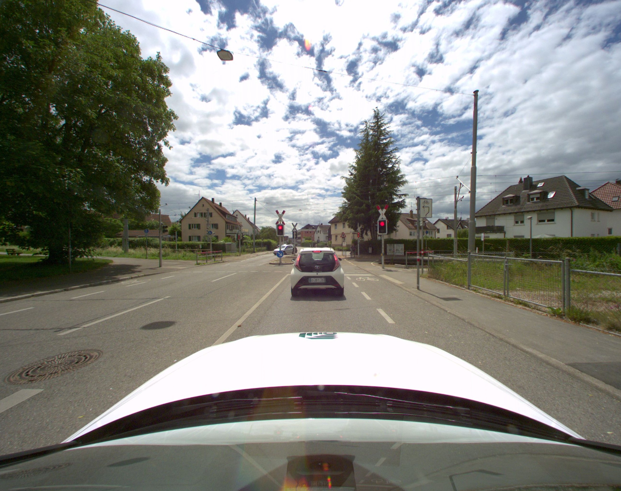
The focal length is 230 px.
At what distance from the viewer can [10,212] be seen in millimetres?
9170

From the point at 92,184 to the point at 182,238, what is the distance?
49.6 metres

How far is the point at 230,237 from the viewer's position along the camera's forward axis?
60783 millimetres

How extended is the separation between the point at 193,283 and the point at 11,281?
7565 millimetres

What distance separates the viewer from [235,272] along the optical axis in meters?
13.2

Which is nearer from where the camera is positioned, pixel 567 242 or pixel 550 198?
pixel 567 242

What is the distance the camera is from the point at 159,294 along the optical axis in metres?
7.50

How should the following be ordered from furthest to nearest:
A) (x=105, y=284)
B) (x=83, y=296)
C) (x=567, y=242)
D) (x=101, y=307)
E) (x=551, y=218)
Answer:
(x=551, y=218)
(x=567, y=242)
(x=105, y=284)
(x=83, y=296)
(x=101, y=307)

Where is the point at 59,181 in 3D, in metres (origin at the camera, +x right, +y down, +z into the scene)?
(-9.92, -2.41, 9.03)

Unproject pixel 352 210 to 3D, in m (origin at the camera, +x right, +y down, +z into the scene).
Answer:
(4.49, -3.91, 27.50)

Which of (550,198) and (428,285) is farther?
(550,198)

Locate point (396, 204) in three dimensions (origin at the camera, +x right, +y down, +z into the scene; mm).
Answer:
(9624, -4599, 27307)

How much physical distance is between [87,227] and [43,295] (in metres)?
9.52

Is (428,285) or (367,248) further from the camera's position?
(367,248)

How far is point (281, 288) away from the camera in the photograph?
8.33m

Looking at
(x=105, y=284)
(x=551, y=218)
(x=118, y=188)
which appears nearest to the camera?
(x=105, y=284)

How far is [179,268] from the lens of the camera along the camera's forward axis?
15945 millimetres

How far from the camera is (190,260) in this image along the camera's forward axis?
22918 mm

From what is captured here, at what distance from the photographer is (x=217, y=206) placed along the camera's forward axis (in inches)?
2521

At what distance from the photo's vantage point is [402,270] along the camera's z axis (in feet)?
46.0

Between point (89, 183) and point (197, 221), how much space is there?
48.5 metres

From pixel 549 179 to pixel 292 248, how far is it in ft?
124

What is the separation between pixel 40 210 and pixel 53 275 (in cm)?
324
